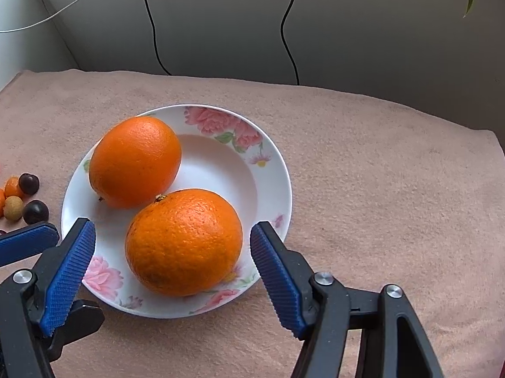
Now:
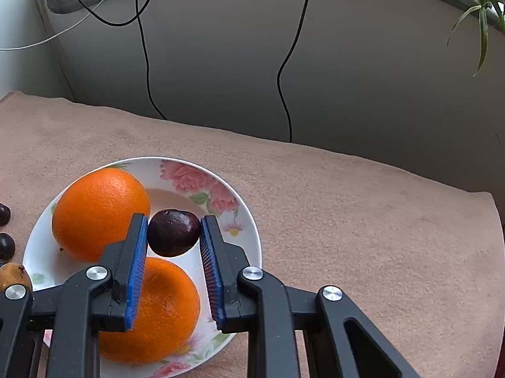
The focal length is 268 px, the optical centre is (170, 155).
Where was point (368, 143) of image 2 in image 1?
[372, 88]
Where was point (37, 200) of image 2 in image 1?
[64, 164]
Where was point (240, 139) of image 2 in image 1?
[253, 85]
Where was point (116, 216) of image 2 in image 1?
[153, 156]
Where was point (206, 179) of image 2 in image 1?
[229, 119]
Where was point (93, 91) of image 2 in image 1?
[100, 61]
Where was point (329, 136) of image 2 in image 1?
[334, 82]
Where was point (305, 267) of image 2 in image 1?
[329, 194]
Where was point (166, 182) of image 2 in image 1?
[191, 127]
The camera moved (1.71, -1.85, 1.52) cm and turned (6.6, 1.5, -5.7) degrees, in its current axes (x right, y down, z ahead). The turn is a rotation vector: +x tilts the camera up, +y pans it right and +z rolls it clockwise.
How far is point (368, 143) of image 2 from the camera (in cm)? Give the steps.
Same point in image 1: (372, 88)
Lens distortion: too large to triangulate
Depth ≈ 32.7 cm
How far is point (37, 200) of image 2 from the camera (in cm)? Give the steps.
Same point in image 1: (64, 164)
Lens distortion: too large to triangulate
Depth ≈ 26.0 cm
